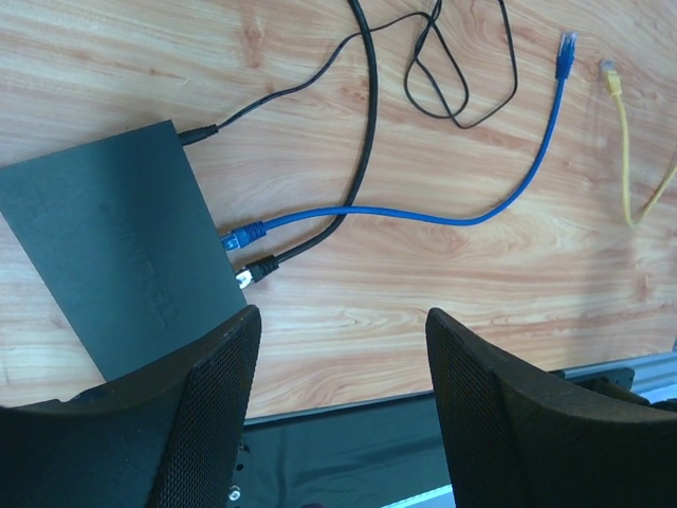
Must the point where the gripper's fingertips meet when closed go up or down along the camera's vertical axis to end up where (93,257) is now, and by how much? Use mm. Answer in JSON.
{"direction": "up", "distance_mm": 20}

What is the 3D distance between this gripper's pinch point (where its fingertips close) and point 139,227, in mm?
160

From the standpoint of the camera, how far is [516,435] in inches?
2.73

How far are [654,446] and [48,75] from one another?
0.978 ft

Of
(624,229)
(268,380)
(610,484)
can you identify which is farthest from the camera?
(624,229)

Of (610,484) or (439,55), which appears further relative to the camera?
(439,55)

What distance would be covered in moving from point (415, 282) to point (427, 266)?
0.79 inches

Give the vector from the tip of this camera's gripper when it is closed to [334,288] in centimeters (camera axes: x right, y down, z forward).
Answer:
(-0.8, 0.6, 20.2)

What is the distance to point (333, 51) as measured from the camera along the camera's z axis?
0.305 m

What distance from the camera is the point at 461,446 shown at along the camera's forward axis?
101mm

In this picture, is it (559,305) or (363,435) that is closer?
(363,435)

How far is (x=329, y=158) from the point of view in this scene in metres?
0.323

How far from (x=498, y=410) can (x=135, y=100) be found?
26.6cm

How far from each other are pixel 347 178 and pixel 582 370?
472 millimetres

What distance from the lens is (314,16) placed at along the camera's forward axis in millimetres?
293

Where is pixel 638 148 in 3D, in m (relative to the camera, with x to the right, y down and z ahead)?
(0.378, -0.140, 0.527)

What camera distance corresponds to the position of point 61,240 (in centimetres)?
22.7

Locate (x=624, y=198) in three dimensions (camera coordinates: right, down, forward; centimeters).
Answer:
(36.5, -7.7, 53.3)

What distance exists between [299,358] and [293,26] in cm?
25.5

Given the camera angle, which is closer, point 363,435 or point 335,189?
point 335,189

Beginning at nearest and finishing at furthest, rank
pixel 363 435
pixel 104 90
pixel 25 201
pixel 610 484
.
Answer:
pixel 610 484 < pixel 25 201 < pixel 104 90 < pixel 363 435

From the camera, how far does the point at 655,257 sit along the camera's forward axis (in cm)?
61.3

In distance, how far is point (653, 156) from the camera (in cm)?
54.7

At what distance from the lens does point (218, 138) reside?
28.0 cm

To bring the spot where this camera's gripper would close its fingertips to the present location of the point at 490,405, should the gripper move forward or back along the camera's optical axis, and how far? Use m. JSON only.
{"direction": "back", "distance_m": 0.067}

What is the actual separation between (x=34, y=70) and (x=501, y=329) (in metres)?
0.468

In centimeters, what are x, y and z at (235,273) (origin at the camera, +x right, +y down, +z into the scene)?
(-7.5, 1.1, 28.2)
